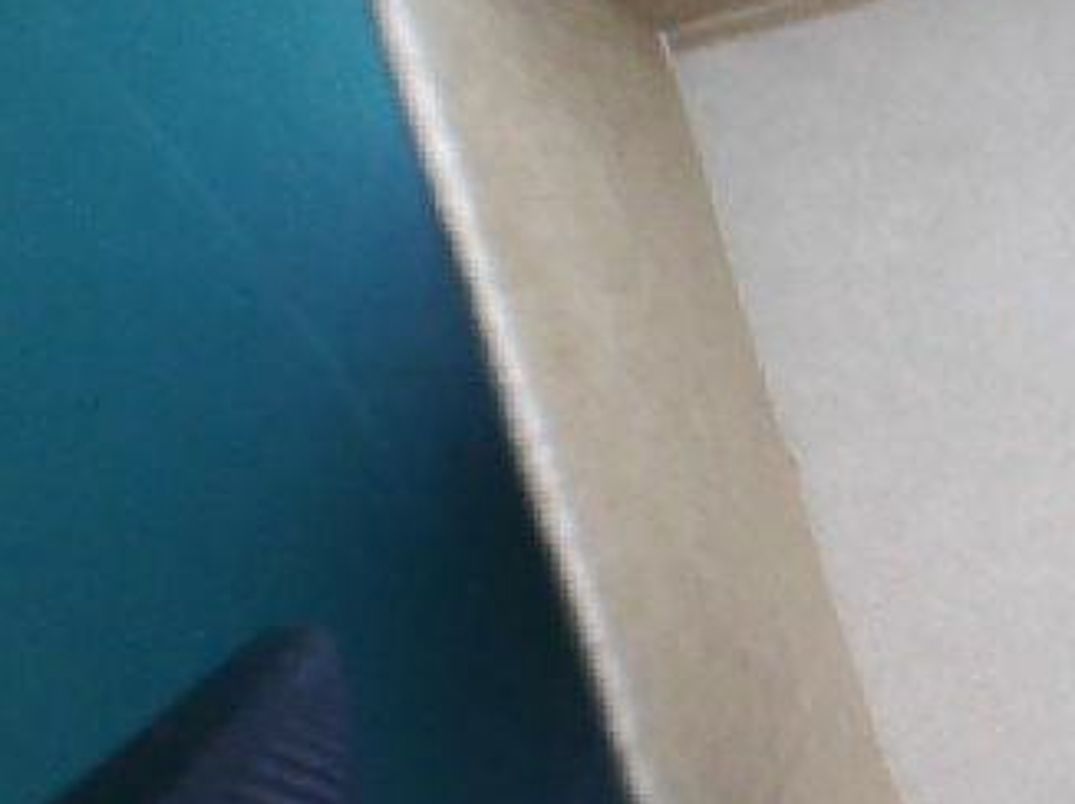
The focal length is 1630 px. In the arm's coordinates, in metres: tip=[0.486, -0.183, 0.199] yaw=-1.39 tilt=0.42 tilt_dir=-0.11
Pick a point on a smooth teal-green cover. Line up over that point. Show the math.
Smooth teal-green cover: pixel (107, 380)
Where the gripper would land: (678, 561)
Error right in the image: about -0.080 m
Error up in the image: about 0.029 m
Image right, in the arm's axes = (cos(yaw), sin(yaw)) = (cos(-1.39), sin(-1.39)) = (0.180, -0.984)
Image up, in the arm's axes = (-sin(yaw), cos(yaw)) = (0.984, 0.180)
Move = error right * image right + error up * image up = -0.080 * (0.180, -0.984) + 0.029 * (0.984, 0.180) = (0.014, 0.084) m
New position = tip + move = (0.486, -0.183) + (0.014, 0.084) = (0.500, -0.099) m
Length of the move = sqrt(0.014^2 + 0.084^2) = 0.085 m
Lined up already (within 0.02 m)? 0.085 >= 0.02, so no
